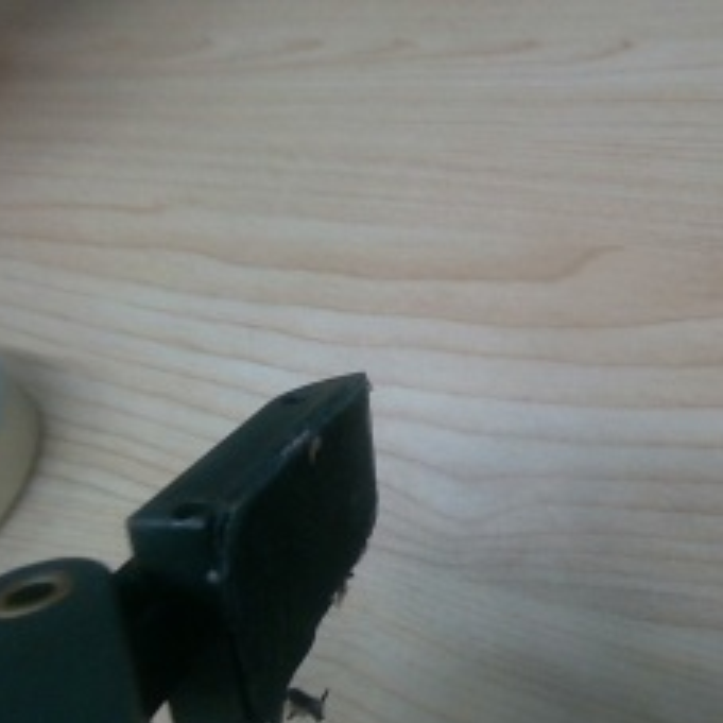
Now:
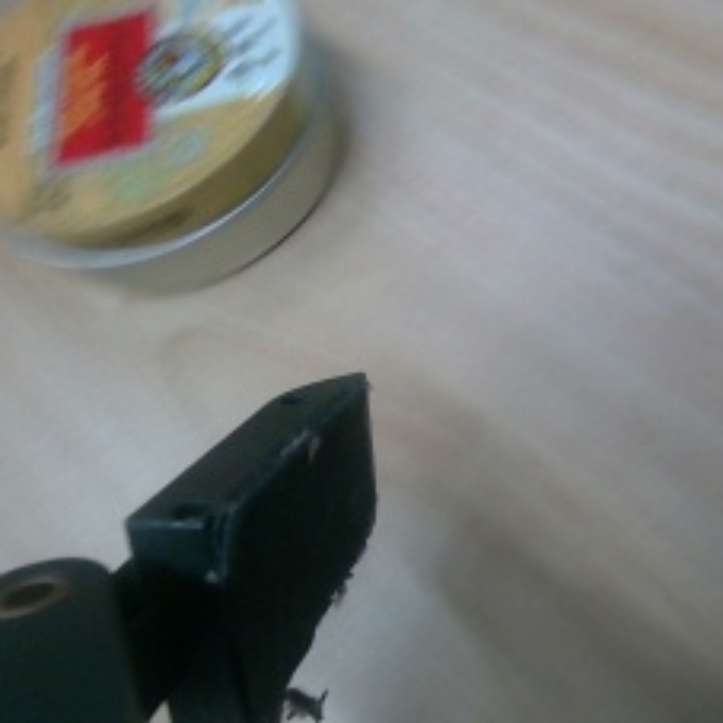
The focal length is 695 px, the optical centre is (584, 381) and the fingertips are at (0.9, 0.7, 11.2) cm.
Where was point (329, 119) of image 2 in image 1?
[22, 414]
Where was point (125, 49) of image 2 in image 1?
out of view
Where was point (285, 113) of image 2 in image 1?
out of view
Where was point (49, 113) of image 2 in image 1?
out of view
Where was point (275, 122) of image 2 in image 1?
out of view
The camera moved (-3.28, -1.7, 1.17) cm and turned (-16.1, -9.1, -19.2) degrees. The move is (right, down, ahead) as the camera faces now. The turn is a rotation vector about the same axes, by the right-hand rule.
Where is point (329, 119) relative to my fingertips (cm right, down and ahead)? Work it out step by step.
Same point in image 1: (22, 414)
Lens distortion: small
Corrected for the turn = (22, 414) rotated by (16.1, 9.1, 19.2) degrees = (207, 63)
Parallax in x = 207 - 329 = -122 px
Pixels from centre = 207 - 584 = -377 px
Depth = (focal length · move right - pixels from centre · move ahead) / parallax = (695 · (-3.28) - (-377) · 1.17) / (-122) = (-2279.6 - (-441.09)) / (-122) = -1838.51 / (-122) = 15.1 cm
Right of the camera = (x - centre x) · depth / focal length = (329 - 584) · 15.1 / 695 = -5.5 cm
Down from the camera = (y - centre y) · depth / focal length = (119 - 381) · 15.1 / 695 = -5.7 cm
Offset = (right, down, depth) - fingertips = (-5.5, -5.7, 15.1) - (0.9, 0.7, 11.2) = (-6.4, -6.4, 3.9) cm
Between the fingers? no
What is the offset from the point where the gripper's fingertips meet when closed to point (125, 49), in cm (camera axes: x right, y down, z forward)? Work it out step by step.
Same point in image 1: out of view, so can't triangulate
Depth ≈ 13.3 cm
Right of the camera = (x - centre x) · depth / focal length = (125 - 584) · 13.3 / 695 = -8.8 cm
Down from the camera = (y - centre y) · depth / focal length = (49 - 381) · 13.3 / 695 = -6.4 cm
Offset = (right, down, depth) - fingertips = (-8.8, -6.4, 13.3) - (0.9, 0.7, 11.2) = (-9.7, -7.1, 2.1) cm
Between the fingers? no
